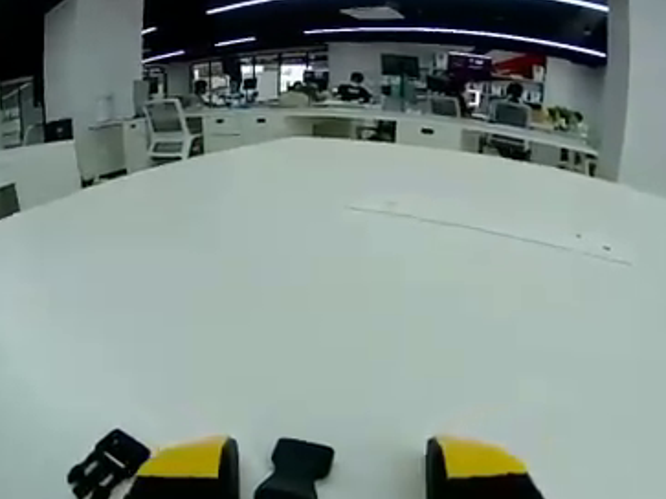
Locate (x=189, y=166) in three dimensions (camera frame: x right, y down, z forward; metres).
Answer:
(-0.260, -0.155, 0.661)

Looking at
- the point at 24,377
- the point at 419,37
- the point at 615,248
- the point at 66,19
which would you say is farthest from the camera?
the point at 419,37

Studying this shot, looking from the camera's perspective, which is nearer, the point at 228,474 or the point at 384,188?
the point at 228,474

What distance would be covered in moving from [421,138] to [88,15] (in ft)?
13.67

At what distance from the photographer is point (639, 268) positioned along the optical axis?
27.5cm

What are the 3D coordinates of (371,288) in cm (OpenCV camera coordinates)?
(2.4, 2.4, 23.7)

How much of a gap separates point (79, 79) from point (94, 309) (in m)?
4.75

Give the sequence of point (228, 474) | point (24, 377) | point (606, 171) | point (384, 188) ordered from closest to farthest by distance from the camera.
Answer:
point (228, 474)
point (24, 377)
point (384, 188)
point (606, 171)

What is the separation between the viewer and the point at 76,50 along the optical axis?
3.30 m

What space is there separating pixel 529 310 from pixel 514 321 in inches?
0.77

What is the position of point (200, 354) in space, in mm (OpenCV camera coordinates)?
(-64, 50, 173)

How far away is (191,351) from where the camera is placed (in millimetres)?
175

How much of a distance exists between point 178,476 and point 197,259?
213mm

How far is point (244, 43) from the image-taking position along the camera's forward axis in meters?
5.11

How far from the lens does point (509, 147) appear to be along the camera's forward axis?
3331mm

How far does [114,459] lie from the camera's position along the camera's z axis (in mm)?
106

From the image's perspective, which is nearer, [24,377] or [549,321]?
[24,377]

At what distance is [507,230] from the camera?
349 millimetres

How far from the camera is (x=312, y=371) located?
165mm

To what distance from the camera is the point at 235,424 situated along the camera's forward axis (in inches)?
5.28

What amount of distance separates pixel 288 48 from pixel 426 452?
5940mm

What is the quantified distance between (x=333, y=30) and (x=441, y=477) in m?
5.75

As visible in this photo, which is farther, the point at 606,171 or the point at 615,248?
the point at 606,171
